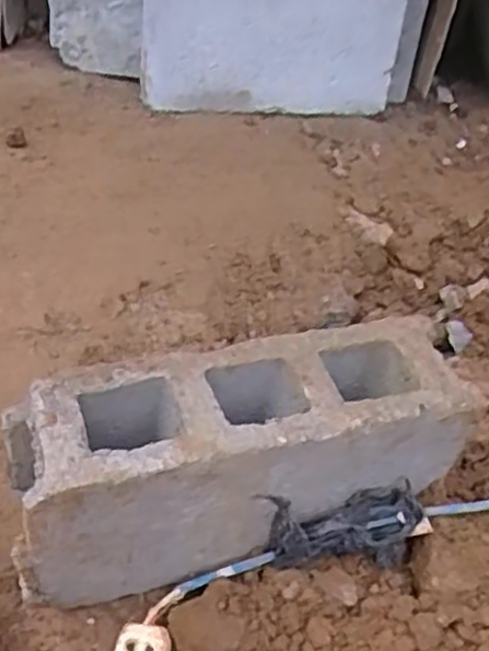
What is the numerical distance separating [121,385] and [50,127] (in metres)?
0.744

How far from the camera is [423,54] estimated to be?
4.594ft

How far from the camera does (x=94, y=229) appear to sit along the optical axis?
3.441 feet

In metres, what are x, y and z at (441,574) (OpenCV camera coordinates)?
(0.177, 0.225, 0.706)

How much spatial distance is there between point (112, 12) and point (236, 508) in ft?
3.265

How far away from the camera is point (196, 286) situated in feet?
3.340

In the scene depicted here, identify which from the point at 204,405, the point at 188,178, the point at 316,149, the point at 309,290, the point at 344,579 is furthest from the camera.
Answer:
the point at 316,149

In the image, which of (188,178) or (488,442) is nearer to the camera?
(488,442)

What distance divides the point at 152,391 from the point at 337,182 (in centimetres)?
67.2

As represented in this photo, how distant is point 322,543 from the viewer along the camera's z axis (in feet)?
2.245

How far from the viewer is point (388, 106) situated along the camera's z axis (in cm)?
139.9

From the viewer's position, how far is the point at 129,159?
120.0 cm

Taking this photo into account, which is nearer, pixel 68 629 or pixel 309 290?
pixel 68 629

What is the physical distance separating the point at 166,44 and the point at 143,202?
29.9cm

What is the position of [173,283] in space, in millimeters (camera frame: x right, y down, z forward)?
(-91, -51, 1008)

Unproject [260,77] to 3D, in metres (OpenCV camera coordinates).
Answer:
(0.025, -0.392, 1.299)

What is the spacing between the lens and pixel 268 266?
42.05 inches

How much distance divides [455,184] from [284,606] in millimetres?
803

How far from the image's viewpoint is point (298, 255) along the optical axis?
1085 mm

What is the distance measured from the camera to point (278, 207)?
3.743 feet

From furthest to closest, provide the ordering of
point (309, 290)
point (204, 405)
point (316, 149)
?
point (316, 149) → point (309, 290) → point (204, 405)

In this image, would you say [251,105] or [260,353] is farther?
[251,105]

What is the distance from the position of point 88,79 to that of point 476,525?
99.7 cm
